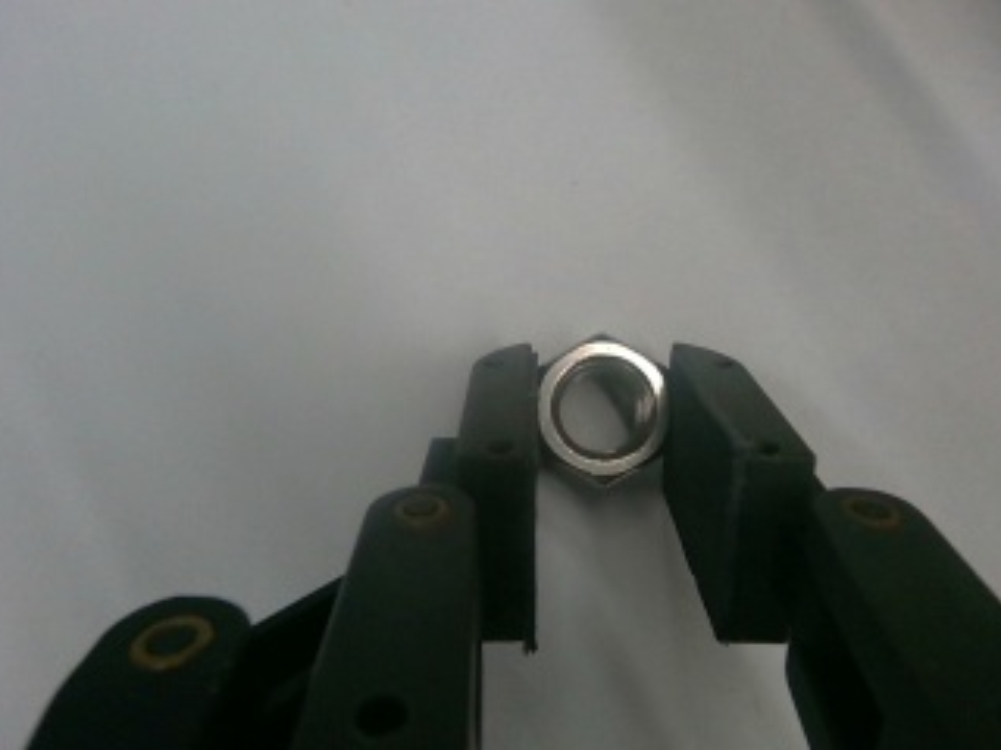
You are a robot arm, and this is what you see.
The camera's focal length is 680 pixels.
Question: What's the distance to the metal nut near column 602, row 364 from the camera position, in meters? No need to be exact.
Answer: 0.09

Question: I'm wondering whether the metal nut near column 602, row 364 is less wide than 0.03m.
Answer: yes

